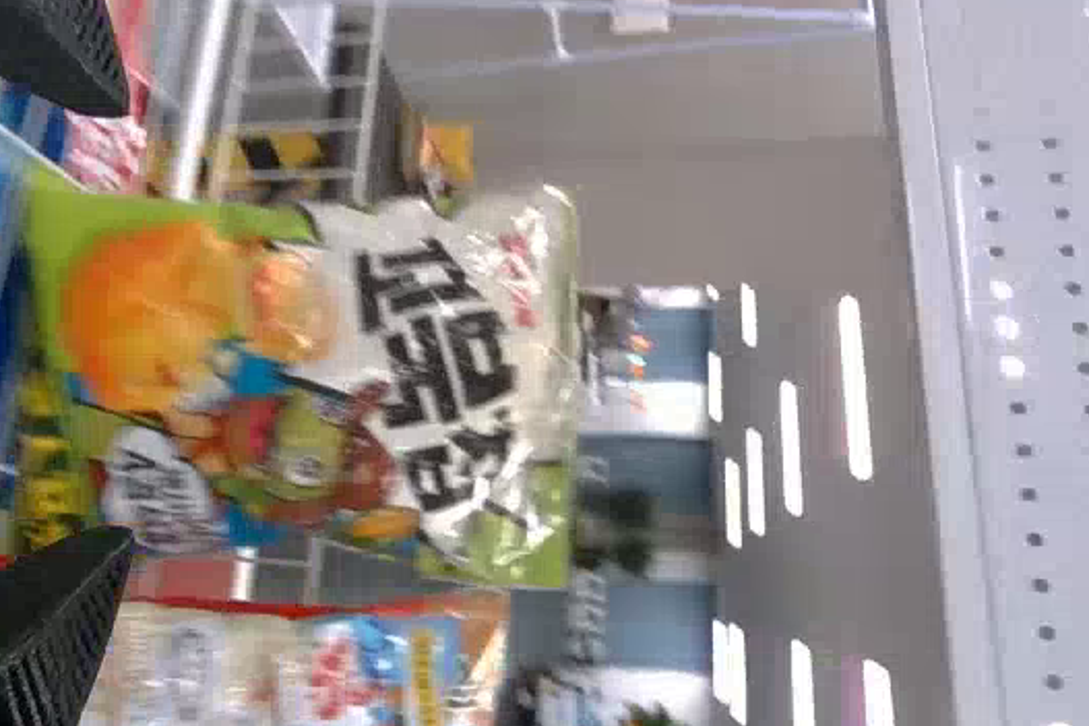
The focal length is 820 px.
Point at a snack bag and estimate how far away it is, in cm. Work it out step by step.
Position in the image: (346, 373)
Edges: (45, 377), (574, 388)
Span in the image = √((574 - 45)² + (388 - 377)²) = 529 px
Real span ≈ 19.8 cm
Distance from the camera = focal length · real span / span in the image = 820 · 19.8 / 529 = 30.7 cm
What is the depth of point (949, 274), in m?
0.323
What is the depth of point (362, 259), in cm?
31.5
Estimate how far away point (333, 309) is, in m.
0.305
